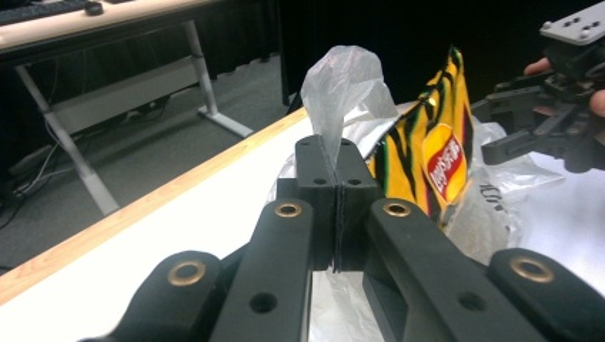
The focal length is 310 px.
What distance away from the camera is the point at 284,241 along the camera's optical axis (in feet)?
0.214

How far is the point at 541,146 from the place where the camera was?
28.0 centimetres

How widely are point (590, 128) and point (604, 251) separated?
0.151 metres

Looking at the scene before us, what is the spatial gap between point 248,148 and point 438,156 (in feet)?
1.230

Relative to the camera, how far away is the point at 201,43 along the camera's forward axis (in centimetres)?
215.9

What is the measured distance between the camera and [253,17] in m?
2.354

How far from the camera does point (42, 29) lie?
2.942 feet

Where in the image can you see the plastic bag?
(343, 79)

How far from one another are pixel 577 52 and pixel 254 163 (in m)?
0.388

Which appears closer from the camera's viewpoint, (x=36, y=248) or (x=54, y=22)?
(x=54, y=22)

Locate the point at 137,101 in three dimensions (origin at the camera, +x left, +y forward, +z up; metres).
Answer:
(0.839, 1.582, 0.353)

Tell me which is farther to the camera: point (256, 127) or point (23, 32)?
point (256, 127)

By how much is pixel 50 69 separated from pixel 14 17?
0.488 metres

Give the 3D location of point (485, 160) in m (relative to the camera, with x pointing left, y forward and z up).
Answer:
(-0.178, 0.296, 0.010)

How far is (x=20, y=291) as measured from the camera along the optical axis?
34.5 centimetres

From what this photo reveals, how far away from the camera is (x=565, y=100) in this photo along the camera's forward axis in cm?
29.3

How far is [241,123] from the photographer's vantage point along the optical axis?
1861mm

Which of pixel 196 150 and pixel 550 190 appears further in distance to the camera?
pixel 196 150
